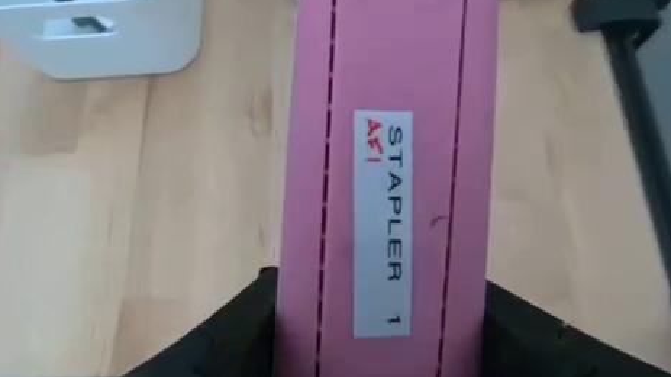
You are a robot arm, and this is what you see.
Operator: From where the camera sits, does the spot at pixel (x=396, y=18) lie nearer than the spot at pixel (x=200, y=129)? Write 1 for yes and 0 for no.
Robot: 1
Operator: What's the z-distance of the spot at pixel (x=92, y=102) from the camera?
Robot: 35.7 cm.
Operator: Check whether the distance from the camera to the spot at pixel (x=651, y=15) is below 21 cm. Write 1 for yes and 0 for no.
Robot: 0
